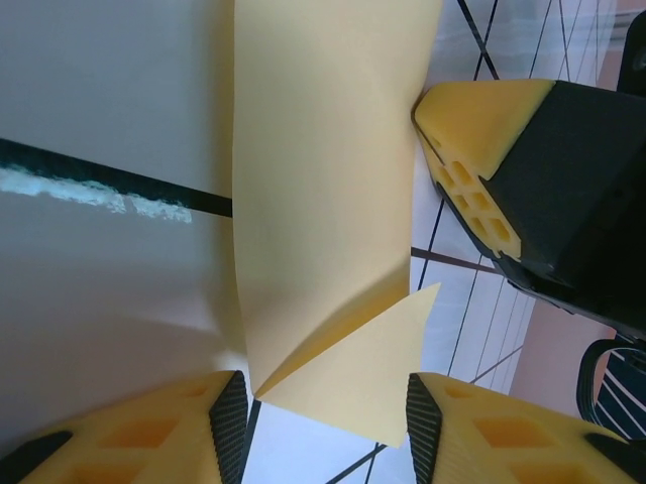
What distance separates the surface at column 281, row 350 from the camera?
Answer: About 11.1 centimetres.
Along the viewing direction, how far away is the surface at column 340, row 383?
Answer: About 13.7 centimetres.
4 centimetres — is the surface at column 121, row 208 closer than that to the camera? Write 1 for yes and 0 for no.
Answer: 0
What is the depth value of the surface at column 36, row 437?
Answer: About 6.6 centimetres.
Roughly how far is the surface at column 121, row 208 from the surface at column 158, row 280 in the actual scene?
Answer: About 1.7 centimetres.
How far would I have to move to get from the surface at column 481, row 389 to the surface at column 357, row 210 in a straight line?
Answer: About 6.7 centimetres.
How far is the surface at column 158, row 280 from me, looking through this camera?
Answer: About 7.8 centimetres.
